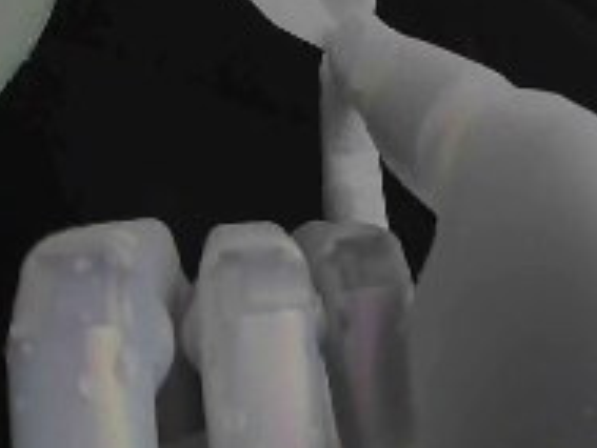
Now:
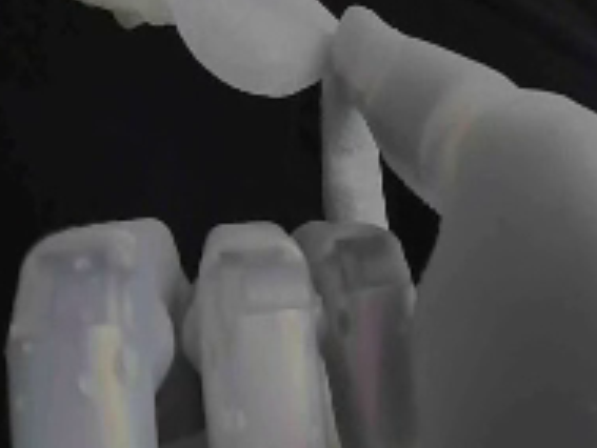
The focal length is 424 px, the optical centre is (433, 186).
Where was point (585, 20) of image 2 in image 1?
out of view
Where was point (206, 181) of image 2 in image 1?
[259, 136]
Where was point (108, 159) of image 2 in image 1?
[162, 113]
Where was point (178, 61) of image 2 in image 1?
[230, 20]
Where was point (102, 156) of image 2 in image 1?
[155, 110]
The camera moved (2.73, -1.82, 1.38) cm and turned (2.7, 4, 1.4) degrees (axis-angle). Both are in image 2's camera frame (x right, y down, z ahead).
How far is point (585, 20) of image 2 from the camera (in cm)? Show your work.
Match in image 1: out of view, so can't triangulate
Estimated depth ≈ 120.4 cm
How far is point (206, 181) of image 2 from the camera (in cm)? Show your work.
Match in image 1: (259, 136)
Lens distortion: too large to triangulate
Estimated depth ≈ 54.7 cm
